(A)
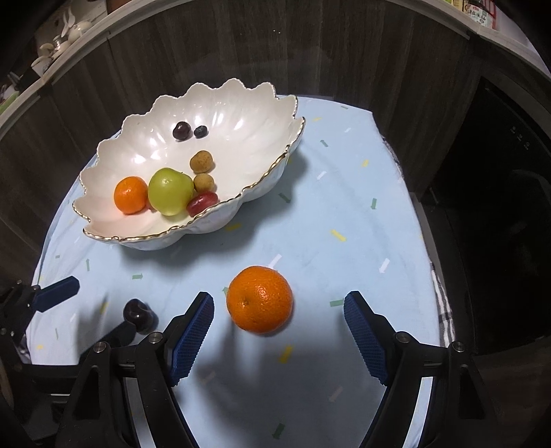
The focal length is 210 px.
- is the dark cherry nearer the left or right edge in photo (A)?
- left
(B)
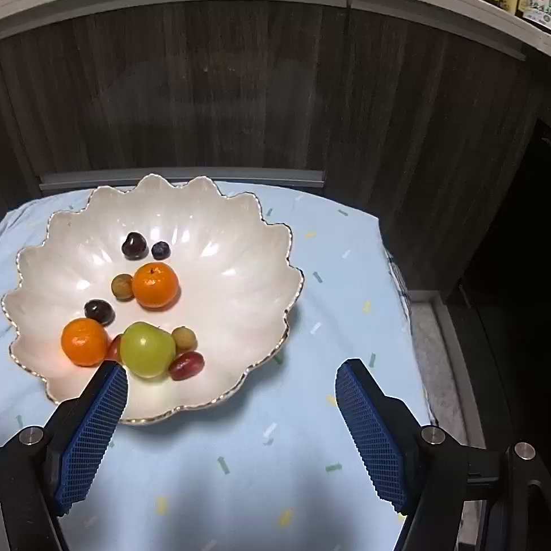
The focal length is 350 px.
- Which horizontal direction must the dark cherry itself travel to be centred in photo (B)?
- right
